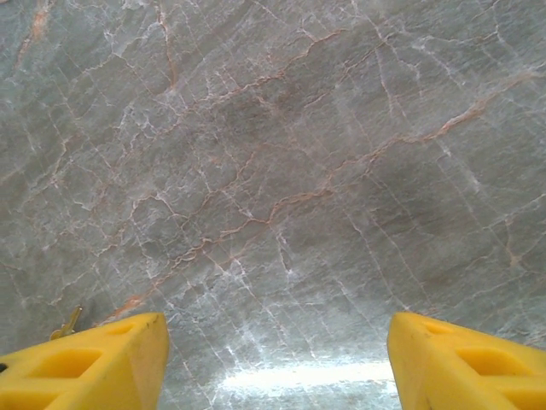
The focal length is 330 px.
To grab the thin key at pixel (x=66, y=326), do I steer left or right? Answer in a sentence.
Relative to the end effector, the thin key at pixel (x=66, y=326) falls on the left.
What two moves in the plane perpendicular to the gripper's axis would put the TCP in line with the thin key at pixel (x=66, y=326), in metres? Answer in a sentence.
To center the thin key at pixel (x=66, y=326) on the tool axis, the gripper moves 0.119 metres to the left and 0.072 metres down.
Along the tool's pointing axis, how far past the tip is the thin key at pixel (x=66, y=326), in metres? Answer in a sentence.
Depth-wise, along the approach, the thin key at pixel (x=66, y=326) lies in front of the fingers by 0.068 metres.
